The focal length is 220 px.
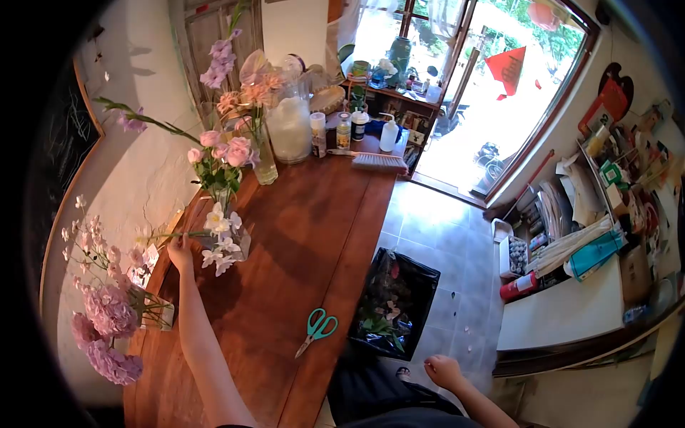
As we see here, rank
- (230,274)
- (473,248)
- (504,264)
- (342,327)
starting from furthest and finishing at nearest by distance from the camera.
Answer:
(473,248) > (504,264) > (230,274) > (342,327)

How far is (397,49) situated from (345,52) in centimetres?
39.2

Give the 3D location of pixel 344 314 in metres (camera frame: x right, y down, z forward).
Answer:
(-0.057, 0.296, 0.683)

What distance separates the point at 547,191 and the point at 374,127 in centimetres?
135.5

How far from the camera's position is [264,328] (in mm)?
620

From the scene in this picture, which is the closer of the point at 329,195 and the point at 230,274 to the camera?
the point at 230,274

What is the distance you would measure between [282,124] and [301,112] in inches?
3.74

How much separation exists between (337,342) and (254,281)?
14.38 inches

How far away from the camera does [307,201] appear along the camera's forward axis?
877mm

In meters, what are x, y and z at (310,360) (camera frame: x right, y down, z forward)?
(-0.162, 0.426, 0.583)

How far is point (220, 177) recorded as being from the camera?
504 mm

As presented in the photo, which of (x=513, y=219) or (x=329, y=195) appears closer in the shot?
(x=329, y=195)

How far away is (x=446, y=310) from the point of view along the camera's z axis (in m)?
1.411

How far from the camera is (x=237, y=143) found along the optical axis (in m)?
0.448

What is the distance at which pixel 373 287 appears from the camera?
3.969ft

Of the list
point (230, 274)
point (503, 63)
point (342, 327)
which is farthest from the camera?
point (503, 63)

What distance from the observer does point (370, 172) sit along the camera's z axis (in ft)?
3.214

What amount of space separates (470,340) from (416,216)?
1103 mm

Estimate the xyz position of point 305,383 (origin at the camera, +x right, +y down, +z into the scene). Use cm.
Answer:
(-17.7, 49.5, 53.9)

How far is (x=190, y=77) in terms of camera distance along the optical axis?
745 millimetres

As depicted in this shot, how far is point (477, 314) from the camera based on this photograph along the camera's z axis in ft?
4.526

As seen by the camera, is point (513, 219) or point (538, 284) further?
point (513, 219)

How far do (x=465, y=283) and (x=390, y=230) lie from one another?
2.387 feet
